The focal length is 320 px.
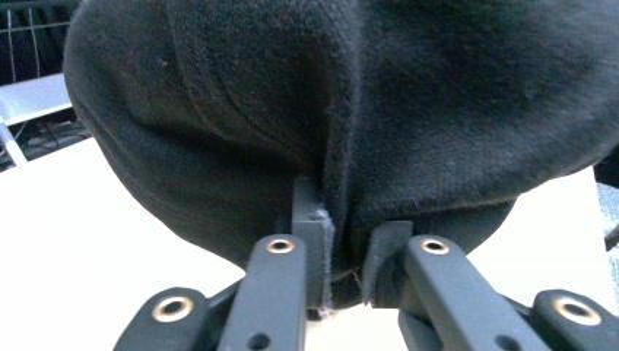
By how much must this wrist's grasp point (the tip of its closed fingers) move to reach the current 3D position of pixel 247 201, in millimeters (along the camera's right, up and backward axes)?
(-29, -1, 13)

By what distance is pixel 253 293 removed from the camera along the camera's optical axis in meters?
0.06

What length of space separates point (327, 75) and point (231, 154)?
4.2cm

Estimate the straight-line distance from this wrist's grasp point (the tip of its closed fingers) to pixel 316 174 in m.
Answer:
0.03

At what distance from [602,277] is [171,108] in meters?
0.38

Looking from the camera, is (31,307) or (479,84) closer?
(479,84)

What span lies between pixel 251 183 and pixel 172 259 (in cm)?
22.4

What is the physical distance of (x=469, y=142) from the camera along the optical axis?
7.7 centimetres

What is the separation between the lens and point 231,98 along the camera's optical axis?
0.299 ft

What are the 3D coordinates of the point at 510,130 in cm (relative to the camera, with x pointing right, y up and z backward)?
(5.4, 1.2, -8.5)

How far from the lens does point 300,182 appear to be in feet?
0.31

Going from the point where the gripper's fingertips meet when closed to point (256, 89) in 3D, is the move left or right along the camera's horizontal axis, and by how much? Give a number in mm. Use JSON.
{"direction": "left", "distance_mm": 25}

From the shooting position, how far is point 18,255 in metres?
0.28

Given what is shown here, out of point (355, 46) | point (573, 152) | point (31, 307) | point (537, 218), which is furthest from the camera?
point (537, 218)

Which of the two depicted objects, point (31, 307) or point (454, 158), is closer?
point (454, 158)

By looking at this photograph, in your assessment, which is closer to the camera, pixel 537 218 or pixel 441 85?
pixel 441 85

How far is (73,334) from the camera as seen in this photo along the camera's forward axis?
225 millimetres

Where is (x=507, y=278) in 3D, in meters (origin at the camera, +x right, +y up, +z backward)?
(0.178, -0.092, -0.283)

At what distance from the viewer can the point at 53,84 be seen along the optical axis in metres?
1.39

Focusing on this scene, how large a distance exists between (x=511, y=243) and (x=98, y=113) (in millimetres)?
358

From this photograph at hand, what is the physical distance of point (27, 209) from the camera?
0.32m

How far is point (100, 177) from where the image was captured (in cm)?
37.1

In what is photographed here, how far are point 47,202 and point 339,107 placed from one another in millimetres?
389

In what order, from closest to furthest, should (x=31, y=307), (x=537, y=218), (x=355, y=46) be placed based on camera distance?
(x=355, y=46) < (x=31, y=307) < (x=537, y=218)

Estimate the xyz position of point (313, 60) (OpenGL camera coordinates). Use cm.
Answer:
(0.1, 2.5, -6.9)

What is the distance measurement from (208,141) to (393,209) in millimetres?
69

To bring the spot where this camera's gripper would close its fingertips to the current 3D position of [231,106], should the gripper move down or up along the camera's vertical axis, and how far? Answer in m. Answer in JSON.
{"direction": "up", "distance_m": 0.028}
